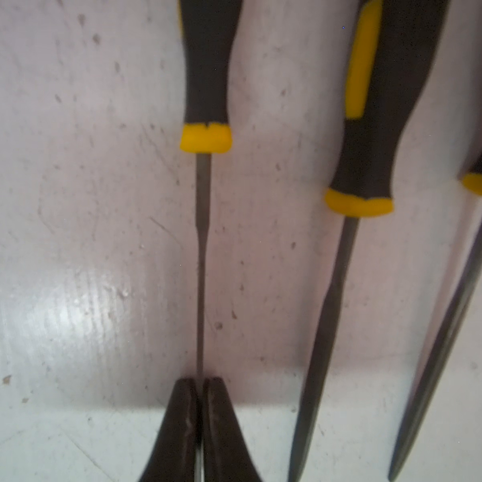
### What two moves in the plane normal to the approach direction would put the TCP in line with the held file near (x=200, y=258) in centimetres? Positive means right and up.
(-0.2, 4.5)

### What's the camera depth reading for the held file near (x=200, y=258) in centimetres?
8.6

